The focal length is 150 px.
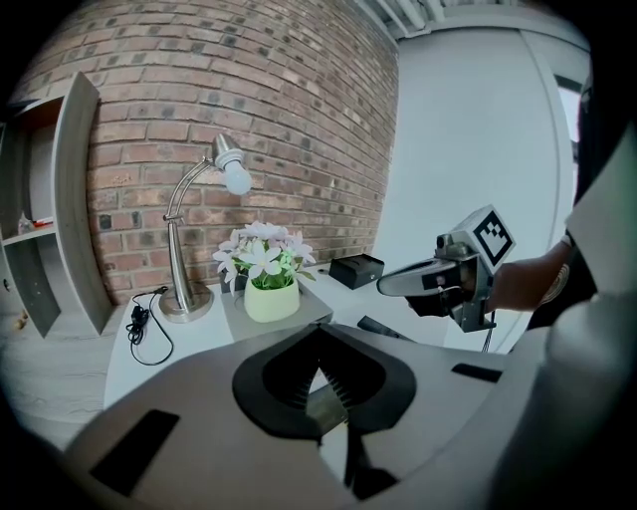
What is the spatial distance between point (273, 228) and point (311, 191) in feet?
1.238

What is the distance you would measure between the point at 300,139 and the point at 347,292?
0.598 meters

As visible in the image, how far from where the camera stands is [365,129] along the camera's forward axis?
0.650 meters

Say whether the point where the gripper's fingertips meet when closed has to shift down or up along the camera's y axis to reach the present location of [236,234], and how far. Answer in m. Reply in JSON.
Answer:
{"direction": "up", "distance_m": 0.089}

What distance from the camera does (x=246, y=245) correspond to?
0.253 meters

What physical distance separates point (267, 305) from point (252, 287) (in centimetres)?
4.7

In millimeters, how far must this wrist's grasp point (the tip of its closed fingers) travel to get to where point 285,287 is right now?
211

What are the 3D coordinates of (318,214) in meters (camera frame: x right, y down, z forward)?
(0.010, -0.167, 0.651)

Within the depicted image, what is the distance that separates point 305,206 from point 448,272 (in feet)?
1.763

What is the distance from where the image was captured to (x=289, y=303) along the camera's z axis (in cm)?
31.9

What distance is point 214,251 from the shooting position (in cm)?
43.0

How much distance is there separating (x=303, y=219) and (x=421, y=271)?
51.0 cm

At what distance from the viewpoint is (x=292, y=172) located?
507 mm

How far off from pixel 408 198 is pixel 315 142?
0.704 m

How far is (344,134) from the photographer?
1.917 ft

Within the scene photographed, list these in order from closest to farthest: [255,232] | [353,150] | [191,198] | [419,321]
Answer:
[255,232], [191,198], [419,321], [353,150]

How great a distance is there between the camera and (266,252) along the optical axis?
248 mm

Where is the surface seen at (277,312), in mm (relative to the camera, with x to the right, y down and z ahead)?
(-82, 127, 302)

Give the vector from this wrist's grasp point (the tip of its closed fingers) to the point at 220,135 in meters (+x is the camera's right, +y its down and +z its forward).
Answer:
(-0.189, -0.275, 0.105)

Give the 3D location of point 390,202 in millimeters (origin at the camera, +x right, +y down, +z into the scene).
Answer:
(520, -346, 953)

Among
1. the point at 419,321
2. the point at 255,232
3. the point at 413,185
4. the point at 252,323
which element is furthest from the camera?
the point at 413,185

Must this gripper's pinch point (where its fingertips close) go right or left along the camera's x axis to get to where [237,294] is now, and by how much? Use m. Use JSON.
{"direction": "left", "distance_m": 0.214}

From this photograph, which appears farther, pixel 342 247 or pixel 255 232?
pixel 342 247

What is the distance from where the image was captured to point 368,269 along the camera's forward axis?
24.18 inches

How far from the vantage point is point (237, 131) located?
13.56 inches

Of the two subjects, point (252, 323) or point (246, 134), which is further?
point (246, 134)

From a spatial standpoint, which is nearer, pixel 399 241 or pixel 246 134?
pixel 246 134
